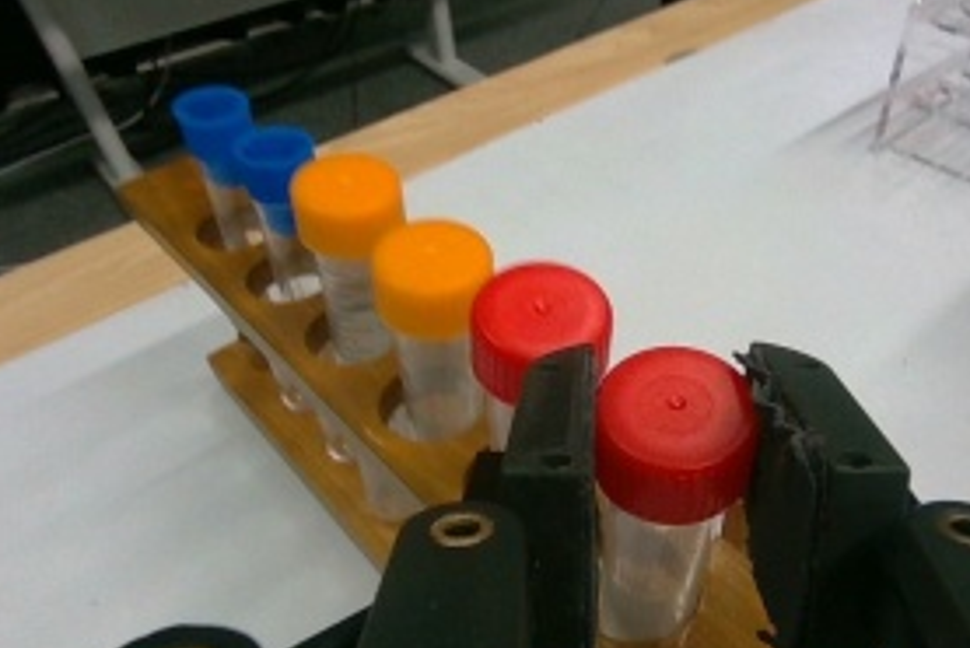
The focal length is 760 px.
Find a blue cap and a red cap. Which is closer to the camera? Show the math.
Blue cap: pixel (208, 110), depth ≈ 17.8 cm
Red cap: pixel (541, 313), depth ≈ 10.3 cm
Compare the depths: 10.3 < 17.8
Closer to the camera: red cap
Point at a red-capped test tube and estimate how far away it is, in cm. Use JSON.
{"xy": [677, 429], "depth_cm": 9.1}
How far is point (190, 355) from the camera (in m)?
0.295
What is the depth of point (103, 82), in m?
1.750
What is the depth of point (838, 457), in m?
0.074
